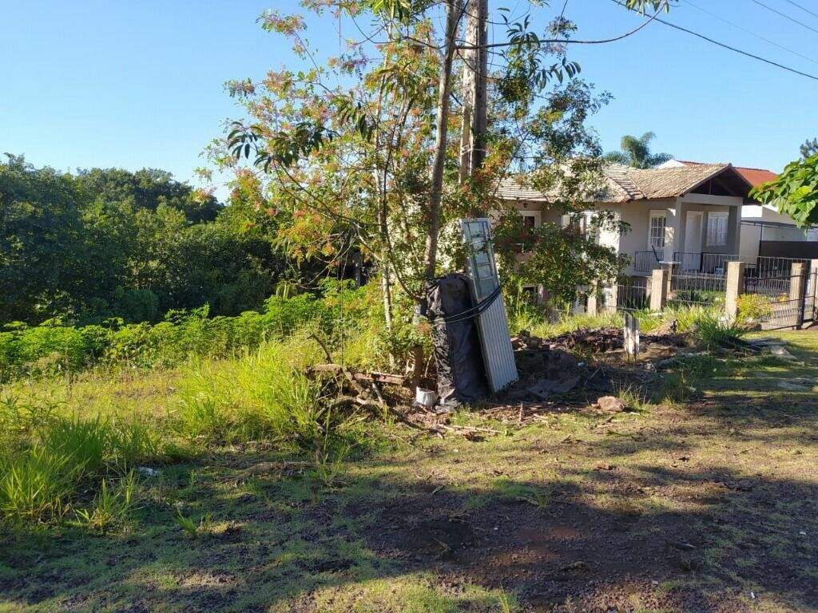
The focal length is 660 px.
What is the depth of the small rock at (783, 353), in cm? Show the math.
Edges: (769, 349), (796, 358)
Real size ~ 41.0 cm
Size in pixels = sqrt((796 - 769)**2 + (358 - 349)**2) = 28 px
Depth = focal length * real size / size in pixels = 660 * 41.0 / 28 = 966.4 cm
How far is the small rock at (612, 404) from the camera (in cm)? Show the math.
Edges: (596, 405), (628, 405)
Real size ~ 30.8 cm
Size in pixels = 628 - 596 = 32 px
Depth = focal length * real size / size in pixels = 660 * 30.8 / 32 = 635.2 cm
